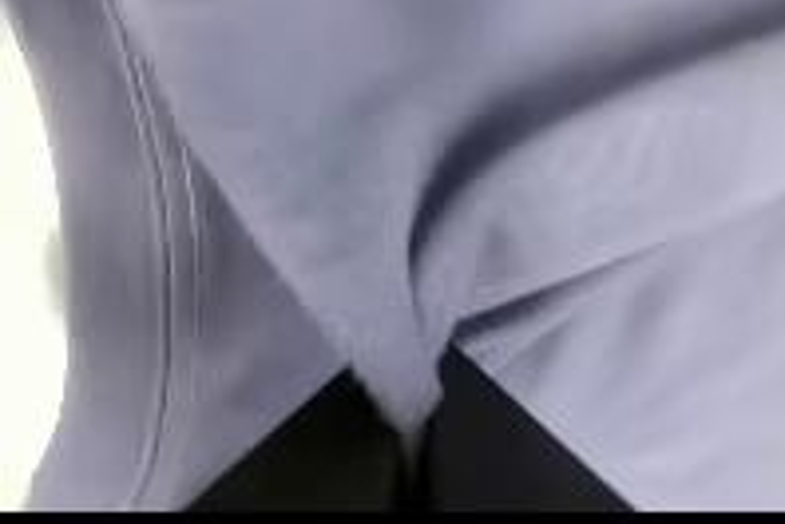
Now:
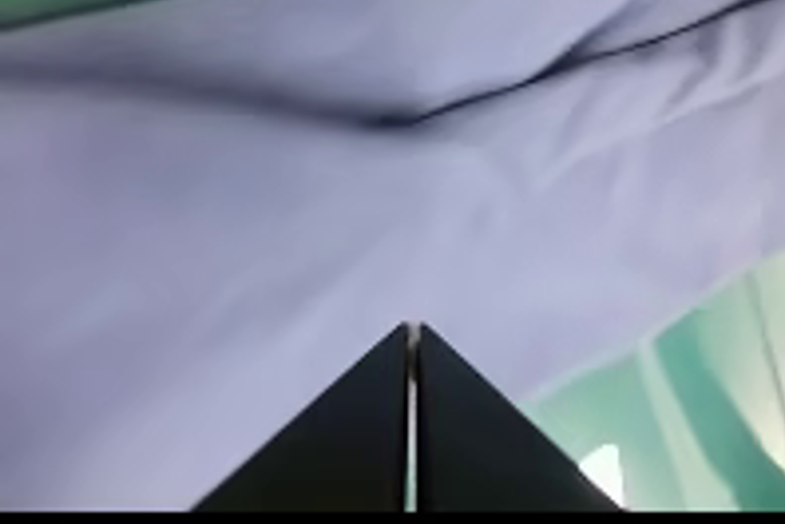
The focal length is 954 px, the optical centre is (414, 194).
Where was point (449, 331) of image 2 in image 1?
out of view
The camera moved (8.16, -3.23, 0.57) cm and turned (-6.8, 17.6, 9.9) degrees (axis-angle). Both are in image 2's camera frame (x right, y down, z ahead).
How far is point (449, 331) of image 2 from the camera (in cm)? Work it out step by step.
In image 1: out of view, so can't triangulate
Depth ≈ 33.3 cm
